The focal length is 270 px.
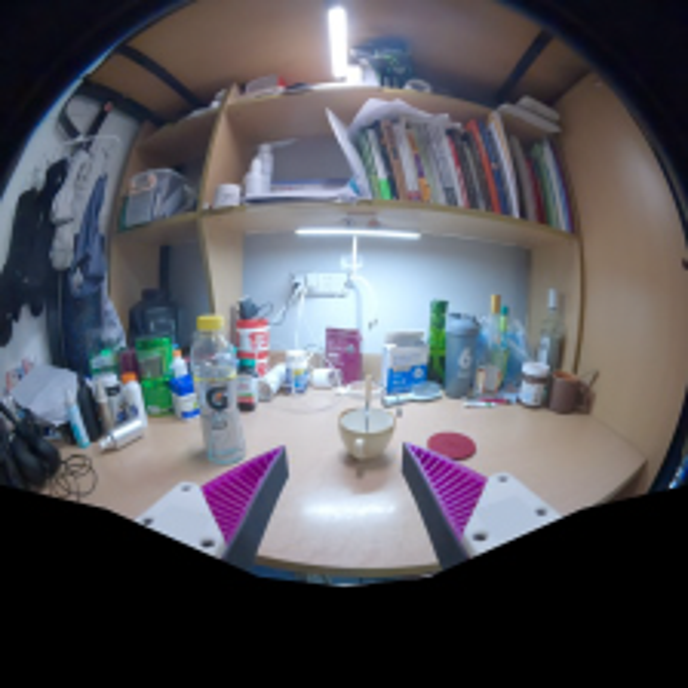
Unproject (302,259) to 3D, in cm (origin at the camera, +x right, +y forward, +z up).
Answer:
(-15.3, 91.4, 29.4)

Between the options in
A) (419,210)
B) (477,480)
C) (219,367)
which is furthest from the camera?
(419,210)

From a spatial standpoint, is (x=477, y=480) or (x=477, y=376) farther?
(x=477, y=376)

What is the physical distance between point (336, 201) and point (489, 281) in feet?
2.255

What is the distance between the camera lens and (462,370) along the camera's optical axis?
0.661 meters

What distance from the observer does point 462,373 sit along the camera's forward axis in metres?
0.663

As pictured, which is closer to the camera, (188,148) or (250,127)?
(250,127)

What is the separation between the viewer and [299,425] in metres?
0.537

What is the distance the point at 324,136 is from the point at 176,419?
956 millimetres

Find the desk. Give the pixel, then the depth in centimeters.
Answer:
(523, 456), 38.1 centimeters

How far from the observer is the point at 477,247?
87.9cm

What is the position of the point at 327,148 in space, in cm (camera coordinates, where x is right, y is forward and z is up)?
(-6.9, 80.1, 71.7)

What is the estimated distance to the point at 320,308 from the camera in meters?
0.937

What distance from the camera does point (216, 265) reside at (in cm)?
63.5

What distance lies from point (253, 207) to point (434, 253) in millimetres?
645

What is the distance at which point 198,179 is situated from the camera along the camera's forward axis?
31.36 inches

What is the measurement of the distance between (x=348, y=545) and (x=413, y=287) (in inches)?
32.93

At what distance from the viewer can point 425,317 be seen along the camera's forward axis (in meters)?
0.938
